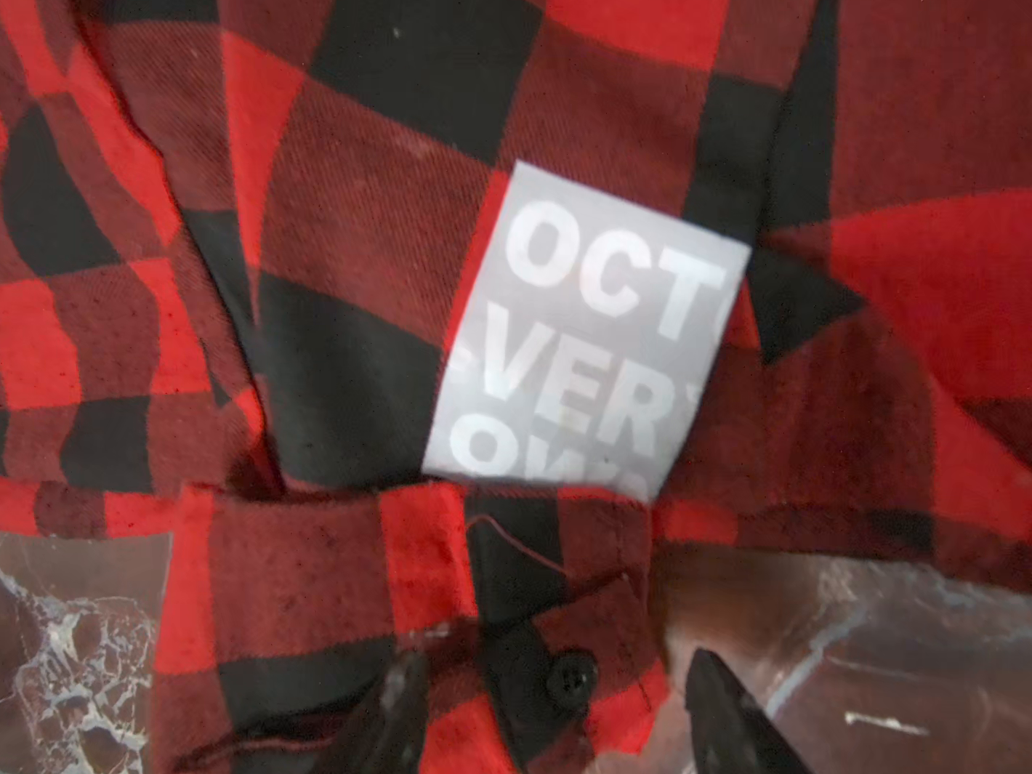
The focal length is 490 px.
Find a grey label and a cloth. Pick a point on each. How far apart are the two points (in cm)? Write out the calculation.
Grey label: pixel (605, 287), depth ≈ 9.9 cm
Cloth: pixel (193, 154), depth ≈ 10.8 cm
Difference across the image ≈ 9.4 cm
Depth difference = 10.8 - 9.9 = 0.9 cm
Straight-line distance = √(difference across the image² + depth difference²) = √(9.4² + 0.9²) = 9.4 cm
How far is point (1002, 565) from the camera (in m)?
0.089
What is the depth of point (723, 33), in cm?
9.7
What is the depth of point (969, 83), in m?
0.089
